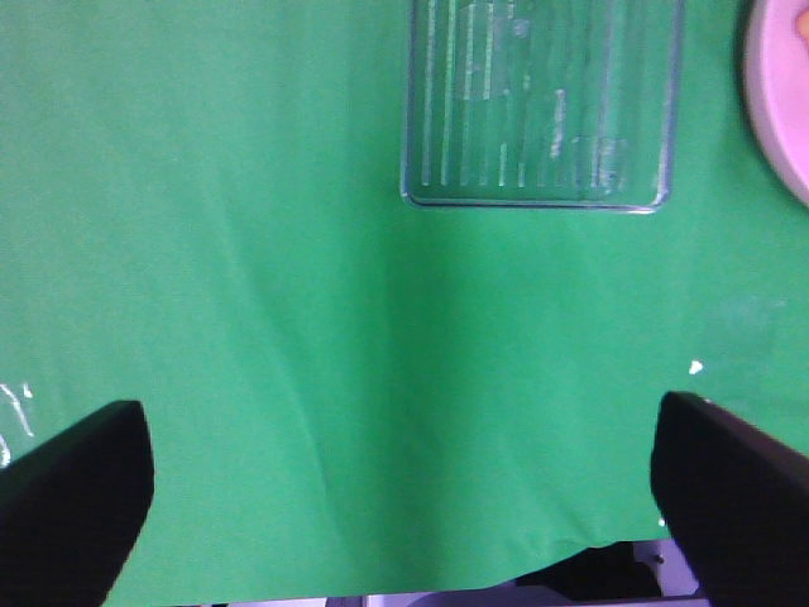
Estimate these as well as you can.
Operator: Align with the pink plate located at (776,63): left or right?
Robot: Right
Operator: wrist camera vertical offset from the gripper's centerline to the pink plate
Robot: 57 mm up
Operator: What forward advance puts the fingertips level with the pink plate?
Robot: 287 mm
